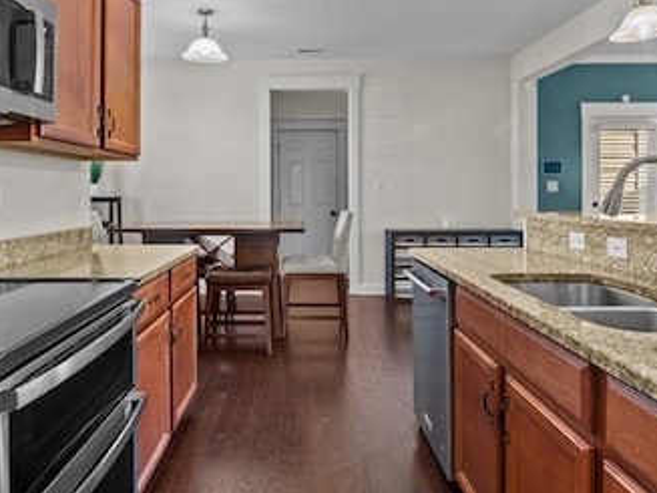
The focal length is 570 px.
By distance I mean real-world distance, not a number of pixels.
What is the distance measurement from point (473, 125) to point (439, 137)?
390mm

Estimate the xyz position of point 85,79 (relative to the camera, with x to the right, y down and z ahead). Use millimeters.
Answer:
(-999, -686, 2200)

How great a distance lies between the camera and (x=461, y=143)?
616 centimetres

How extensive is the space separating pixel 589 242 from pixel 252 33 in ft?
11.6

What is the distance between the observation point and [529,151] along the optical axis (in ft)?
19.6

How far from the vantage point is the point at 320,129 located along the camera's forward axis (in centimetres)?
712

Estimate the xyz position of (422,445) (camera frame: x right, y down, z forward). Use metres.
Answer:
(0.40, 0.86, 2.67)

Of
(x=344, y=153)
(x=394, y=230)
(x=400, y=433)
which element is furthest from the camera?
(x=344, y=153)

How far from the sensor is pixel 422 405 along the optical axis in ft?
8.68

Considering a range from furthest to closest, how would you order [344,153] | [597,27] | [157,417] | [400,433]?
[344,153] → [597,27] → [400,433] → [157,417]

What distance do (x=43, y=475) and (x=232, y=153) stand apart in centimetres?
505

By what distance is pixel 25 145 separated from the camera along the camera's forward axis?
6.85 feet

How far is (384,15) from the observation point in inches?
174

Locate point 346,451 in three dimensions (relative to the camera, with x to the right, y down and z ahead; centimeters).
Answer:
(7, 87, 260)

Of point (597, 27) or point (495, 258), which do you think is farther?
point (597, 27)

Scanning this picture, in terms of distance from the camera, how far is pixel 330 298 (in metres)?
5.58

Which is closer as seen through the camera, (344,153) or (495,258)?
(495,258)

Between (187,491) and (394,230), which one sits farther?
(394,230)

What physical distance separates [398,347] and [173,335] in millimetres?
2149

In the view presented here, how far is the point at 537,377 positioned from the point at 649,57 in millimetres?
5987

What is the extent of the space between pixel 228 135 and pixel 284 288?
2373mm

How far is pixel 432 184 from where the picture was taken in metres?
6.19

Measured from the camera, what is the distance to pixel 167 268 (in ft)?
7.38
